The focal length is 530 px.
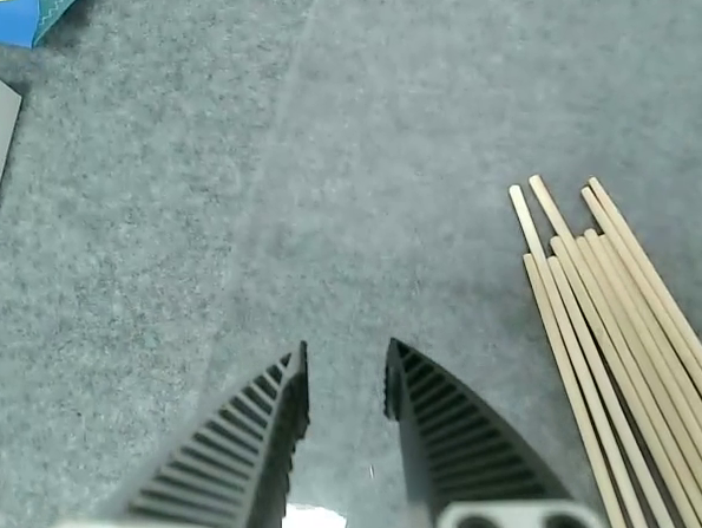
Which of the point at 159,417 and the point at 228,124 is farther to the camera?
the point at 228,124

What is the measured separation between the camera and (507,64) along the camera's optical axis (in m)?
0.29

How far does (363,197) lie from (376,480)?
0.471 feet

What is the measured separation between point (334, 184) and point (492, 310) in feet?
0.35

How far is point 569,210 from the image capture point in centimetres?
27.4

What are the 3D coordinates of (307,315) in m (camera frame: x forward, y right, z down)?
(0.278, -0.023, 0.027)

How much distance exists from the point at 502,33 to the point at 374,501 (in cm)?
25.6

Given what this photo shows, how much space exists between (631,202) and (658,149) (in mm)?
32

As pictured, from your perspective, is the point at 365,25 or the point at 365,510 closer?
the point at 365,510

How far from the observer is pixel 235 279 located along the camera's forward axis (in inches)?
11.31

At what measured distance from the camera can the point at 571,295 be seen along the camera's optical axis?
0.26 m

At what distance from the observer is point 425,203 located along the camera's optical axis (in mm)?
284

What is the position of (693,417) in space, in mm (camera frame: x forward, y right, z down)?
(243, 156, 70)

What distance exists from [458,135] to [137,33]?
20.6 centimetres

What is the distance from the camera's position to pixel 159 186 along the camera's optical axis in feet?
1.00

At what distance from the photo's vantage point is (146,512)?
0.08 m

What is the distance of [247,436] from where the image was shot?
0.10 m

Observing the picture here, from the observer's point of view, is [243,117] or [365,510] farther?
[243,117]

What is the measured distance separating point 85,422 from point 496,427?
0.25 m

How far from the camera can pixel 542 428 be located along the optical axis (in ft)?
0.83

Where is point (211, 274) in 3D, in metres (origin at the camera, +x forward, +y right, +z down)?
(0.290, -0.076, 0.006)
